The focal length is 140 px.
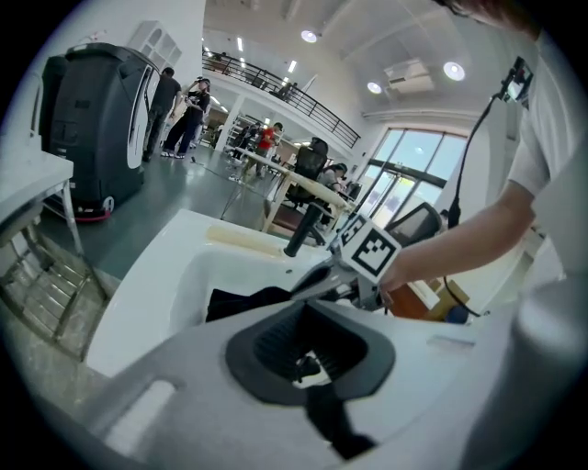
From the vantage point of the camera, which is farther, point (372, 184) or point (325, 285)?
point (372, 184)

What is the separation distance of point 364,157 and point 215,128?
6.510 meters

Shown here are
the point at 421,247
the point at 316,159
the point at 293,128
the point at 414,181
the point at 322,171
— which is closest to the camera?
the point at 421,247

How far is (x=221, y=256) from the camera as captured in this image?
318 millimetres

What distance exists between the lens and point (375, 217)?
4745mm

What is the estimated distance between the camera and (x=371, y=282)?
0.176 m

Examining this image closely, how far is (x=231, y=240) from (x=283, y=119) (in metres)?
6.357

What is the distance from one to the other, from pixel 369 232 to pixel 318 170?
1650mm

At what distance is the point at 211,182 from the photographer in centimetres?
185.1

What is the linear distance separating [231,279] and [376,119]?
794.7 centimetres

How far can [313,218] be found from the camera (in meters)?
0.394

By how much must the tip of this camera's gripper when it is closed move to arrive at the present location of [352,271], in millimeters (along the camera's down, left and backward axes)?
(3, -69, -84)

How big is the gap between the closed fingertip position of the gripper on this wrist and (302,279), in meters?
0.164

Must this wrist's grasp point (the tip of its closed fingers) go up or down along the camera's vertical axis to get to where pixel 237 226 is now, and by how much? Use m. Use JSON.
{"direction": "up", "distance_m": 0.075}

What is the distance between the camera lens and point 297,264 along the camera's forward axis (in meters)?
0.428

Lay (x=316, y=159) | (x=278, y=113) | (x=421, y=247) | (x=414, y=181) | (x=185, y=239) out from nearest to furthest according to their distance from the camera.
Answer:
(x=421, y=247)
(x=185, y=239)
(x=316, y=159)
(x=414, y=181)
(x=278, y=113)

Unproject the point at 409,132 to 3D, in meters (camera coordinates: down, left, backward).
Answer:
(-3.975, -4.290, -3.884)

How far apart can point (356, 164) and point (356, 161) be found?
0.637 feet

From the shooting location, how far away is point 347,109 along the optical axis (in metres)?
4.810

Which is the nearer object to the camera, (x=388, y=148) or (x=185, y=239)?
(x=185, y=239)

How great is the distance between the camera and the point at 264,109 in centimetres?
422.6

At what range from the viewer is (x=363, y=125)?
537.4cm

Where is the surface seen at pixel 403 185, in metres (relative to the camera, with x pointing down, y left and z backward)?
(-1.643, -3.575, -4.014)

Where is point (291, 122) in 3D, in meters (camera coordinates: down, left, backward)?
(-4.542, 0.349, -4.790)

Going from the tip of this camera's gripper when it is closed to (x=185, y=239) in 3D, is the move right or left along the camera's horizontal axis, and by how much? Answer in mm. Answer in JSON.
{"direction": "left", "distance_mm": 276}

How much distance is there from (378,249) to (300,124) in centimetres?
641.7
